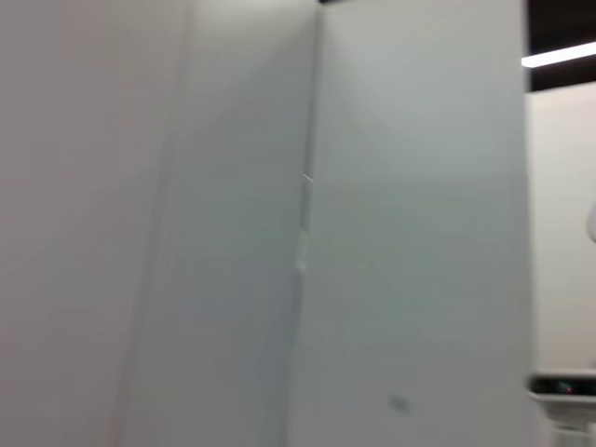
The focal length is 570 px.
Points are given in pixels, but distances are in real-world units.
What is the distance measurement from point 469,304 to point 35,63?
2.275 feet

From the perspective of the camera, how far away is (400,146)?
0.996 meters

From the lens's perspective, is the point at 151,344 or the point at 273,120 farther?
the point at 273,120

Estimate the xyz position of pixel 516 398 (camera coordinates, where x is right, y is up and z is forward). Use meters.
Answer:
(0.330, -0.254, 0.843)

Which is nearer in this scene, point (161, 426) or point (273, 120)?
point (161, 426)

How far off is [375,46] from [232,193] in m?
0.454

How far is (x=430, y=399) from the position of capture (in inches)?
36.03

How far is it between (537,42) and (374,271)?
208.8cm

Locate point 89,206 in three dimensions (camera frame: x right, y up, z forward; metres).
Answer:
(-0.216, 0.021, 0.612)

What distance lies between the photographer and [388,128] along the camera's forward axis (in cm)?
100.6

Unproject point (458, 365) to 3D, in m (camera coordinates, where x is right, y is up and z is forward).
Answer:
(0.261, -0.219, 0.893)

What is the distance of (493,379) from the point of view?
2.846 feet

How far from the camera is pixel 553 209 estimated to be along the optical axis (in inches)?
41.88

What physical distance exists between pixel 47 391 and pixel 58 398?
0.014 metres

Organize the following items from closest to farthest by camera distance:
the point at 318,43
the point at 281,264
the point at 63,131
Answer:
1. the point at 63,131
2. the point at 281,264
3. the point at 318,43

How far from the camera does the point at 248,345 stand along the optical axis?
2.521 feet

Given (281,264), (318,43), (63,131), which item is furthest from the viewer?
(318,43)

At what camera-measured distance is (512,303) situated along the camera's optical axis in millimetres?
874

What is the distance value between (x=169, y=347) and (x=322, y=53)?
2.136 feet

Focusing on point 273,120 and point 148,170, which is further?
point 273,120

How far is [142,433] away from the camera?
0.632 metres

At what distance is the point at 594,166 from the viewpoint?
41.33 inches

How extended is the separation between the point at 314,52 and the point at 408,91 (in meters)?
0.181
